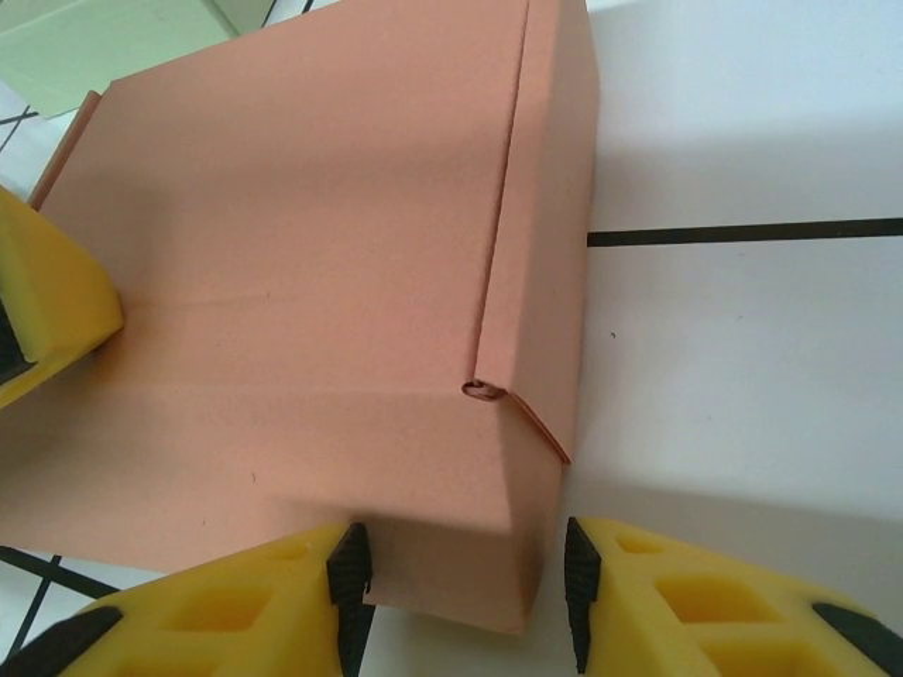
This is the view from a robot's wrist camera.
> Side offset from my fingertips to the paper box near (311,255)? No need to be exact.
0.03 m left
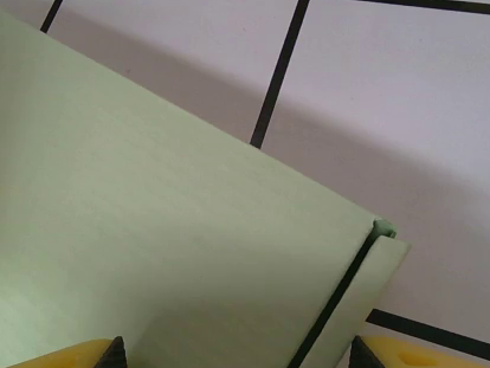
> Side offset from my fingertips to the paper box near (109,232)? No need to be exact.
0.03 m left
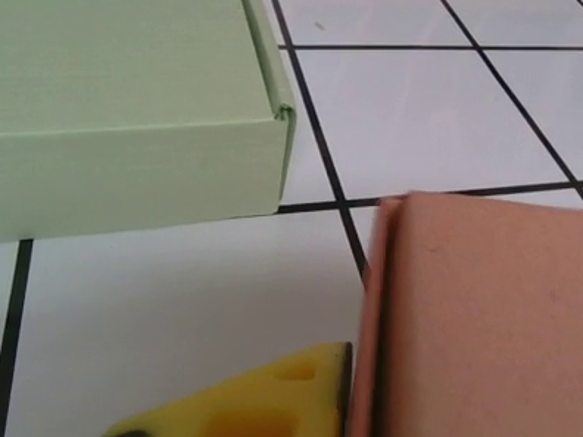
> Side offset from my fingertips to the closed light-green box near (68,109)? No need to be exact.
0.08 m left
